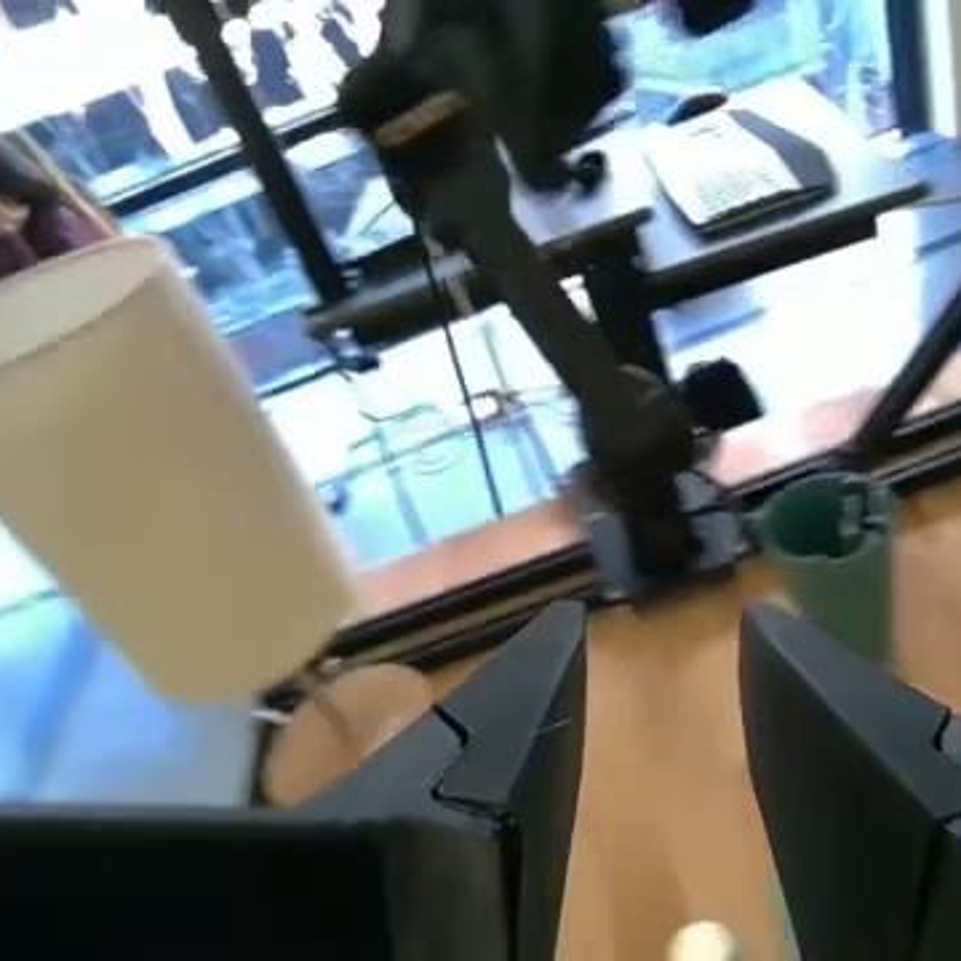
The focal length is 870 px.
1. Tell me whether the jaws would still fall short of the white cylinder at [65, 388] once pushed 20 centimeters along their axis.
Yes
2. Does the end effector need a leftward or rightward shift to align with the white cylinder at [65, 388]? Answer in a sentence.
With the gripper as reference, the white cylinder at [65, 388] sits to the left.
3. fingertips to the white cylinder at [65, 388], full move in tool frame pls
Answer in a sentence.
Go 25.4 centimeters to the left, 3.8 centimeters down and 30.0 centimeters forward.
